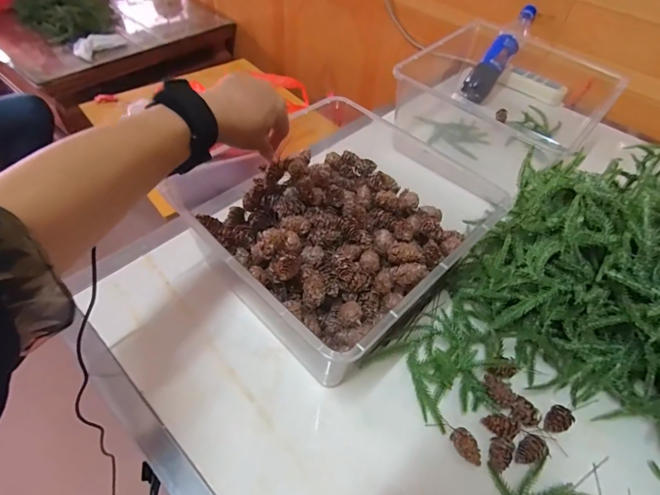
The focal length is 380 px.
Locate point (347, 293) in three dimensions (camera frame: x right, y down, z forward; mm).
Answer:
(19, 51, 416)

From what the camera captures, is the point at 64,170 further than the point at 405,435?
No

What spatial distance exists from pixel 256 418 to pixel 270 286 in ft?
0.46

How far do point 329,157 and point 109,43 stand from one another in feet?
4.17

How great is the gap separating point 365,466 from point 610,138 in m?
0.78

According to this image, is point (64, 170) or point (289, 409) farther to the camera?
point (289, 409)

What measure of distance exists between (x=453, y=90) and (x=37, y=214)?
82.0cm

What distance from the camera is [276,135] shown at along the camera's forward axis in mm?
454

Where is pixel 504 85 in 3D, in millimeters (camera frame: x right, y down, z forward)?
(413, -382, 888)

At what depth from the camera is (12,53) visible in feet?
4.65

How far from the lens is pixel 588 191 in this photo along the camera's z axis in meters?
0.43

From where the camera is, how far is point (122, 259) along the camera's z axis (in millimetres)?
520

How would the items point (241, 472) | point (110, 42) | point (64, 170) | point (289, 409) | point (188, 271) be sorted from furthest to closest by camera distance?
1. point (110, 42)
2. point (188, 271)
3. point (289, 409)
4. point (241, 472)
5. point (64, 170)

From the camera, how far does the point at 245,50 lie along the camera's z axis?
1656 mm

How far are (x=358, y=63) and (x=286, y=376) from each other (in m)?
1.18

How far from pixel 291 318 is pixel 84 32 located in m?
1.67

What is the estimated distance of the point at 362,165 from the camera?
53.9cm

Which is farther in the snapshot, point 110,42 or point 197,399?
point 110,42

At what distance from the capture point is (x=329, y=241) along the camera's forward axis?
43.8 centimetres

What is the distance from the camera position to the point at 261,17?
1.47 metres

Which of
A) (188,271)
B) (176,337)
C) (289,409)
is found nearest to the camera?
(289,409)

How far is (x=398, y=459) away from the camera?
15.02 inches

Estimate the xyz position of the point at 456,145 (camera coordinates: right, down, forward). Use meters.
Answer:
(0.247, -0.198, 0.732)
